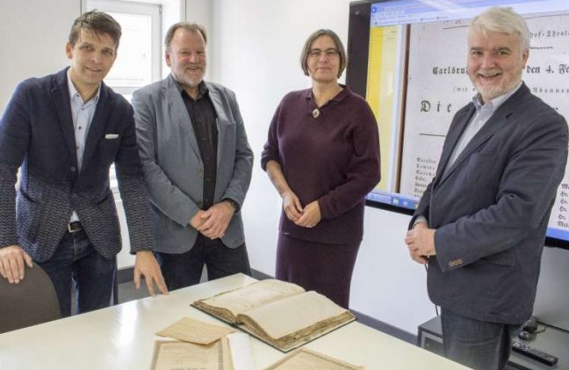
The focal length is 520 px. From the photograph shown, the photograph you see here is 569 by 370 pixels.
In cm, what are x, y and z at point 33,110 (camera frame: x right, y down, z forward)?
(-86, -26, 177)

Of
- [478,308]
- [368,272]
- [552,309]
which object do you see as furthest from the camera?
[368,272]

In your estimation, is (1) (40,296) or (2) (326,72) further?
(2) (326,72)

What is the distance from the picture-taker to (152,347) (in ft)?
4.33

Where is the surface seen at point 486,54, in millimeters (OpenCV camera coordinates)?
(625, -404, 1592)

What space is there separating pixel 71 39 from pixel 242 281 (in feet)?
3.44

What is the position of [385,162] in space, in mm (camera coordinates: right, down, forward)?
(576, -130, 2930)

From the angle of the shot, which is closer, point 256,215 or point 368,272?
point 368,272

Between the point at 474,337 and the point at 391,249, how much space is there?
4.93 ft

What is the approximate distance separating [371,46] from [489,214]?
1699 mm

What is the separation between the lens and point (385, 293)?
315cm

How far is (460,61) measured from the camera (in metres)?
2.54

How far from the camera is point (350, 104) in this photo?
219 cm

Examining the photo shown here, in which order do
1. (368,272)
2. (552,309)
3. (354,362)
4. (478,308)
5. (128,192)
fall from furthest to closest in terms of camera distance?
(368,272) > (552,309) > (128,192) > (478,308) > (354,362)

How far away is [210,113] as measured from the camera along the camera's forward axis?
2.22 m

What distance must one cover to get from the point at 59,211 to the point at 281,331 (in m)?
0.95

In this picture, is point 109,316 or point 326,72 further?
point 326,72

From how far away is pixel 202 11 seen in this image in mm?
4240

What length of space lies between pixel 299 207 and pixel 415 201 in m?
0.90

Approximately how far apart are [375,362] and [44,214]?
1230mm

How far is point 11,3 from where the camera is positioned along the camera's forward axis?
3.28m

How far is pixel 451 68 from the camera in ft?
8.48

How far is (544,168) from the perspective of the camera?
145 cm
